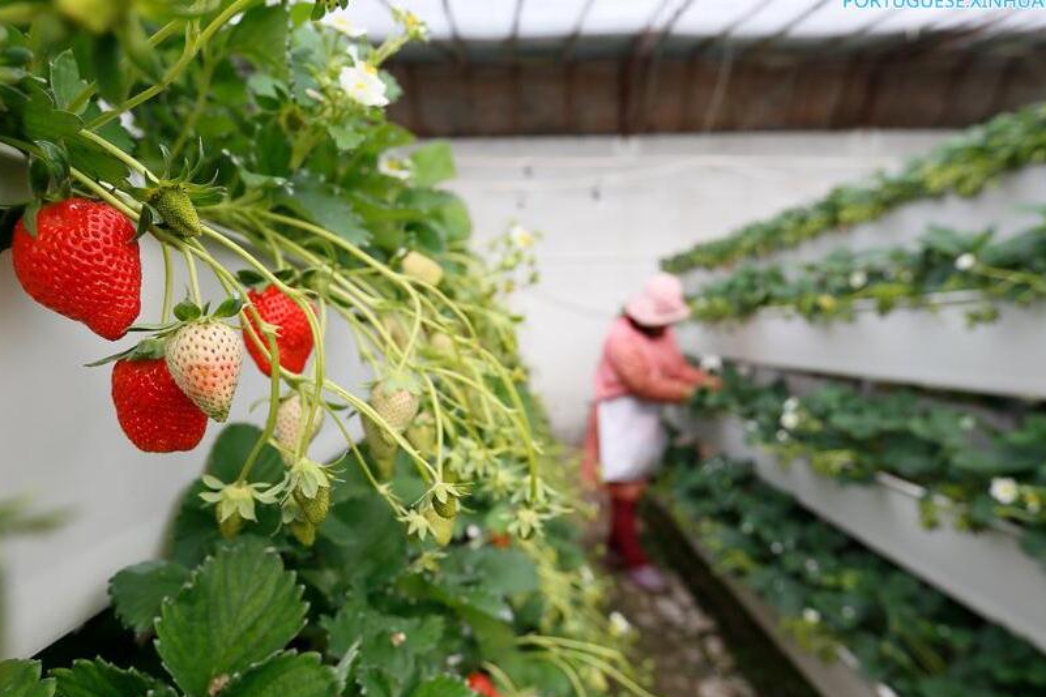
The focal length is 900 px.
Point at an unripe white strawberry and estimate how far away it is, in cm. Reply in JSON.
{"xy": [206, 364], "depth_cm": 27.8}
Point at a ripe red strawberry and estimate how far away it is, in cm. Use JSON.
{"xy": [82, 264], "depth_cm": 29.0}
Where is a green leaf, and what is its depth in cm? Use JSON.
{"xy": [229, 618], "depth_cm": 36.4}
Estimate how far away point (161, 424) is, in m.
0.32
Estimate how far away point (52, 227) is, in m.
0.29
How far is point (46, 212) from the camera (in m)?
0.29
